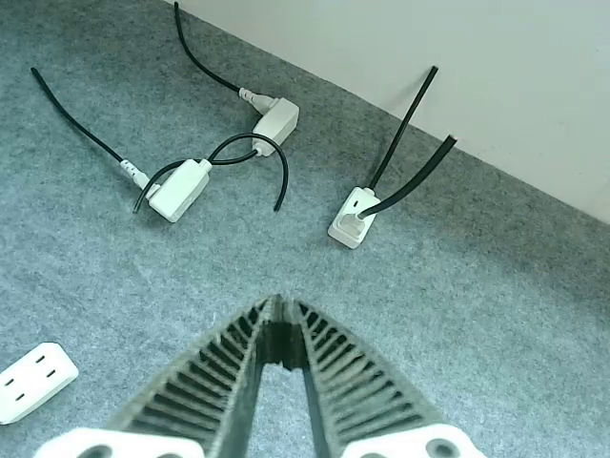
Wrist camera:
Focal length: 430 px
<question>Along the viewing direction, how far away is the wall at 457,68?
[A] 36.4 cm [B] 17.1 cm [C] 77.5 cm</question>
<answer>A</answer>
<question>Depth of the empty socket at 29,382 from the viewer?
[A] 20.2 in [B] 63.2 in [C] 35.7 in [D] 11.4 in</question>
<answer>D</answer>
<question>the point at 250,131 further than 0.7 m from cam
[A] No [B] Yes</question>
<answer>A</answer>
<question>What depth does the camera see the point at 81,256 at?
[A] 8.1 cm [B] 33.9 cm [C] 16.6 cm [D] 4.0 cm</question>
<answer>B</answer>
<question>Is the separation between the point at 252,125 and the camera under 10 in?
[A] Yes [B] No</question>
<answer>B</answer>
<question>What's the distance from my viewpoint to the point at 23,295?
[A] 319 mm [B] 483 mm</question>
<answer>A</answer>
